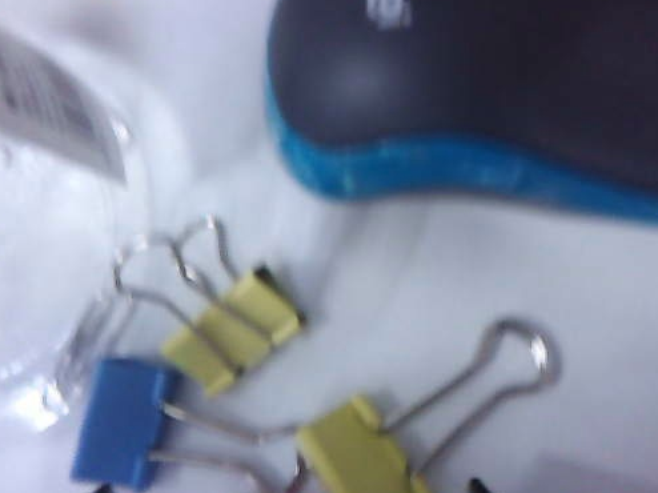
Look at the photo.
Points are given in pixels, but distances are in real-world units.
- pixel (x=538, y=404) → pixel (x=184, y=8) length: 12.3 centimetres.
- real distance pixel (x=416, y=224) to pixel (x=340, y=16): 4.5 centimetres.
- closer to viewer pixel (x=291, y=417) vs pixel (x=340, y=16): Pixel (x=340, y=16).
- pixel (x=245, y=445) distance from lens: 12.8 centimetres.
- additional distance pixel (x=184, y=8) beyond pixel (x=410, y=39): 6.2 centimetres.
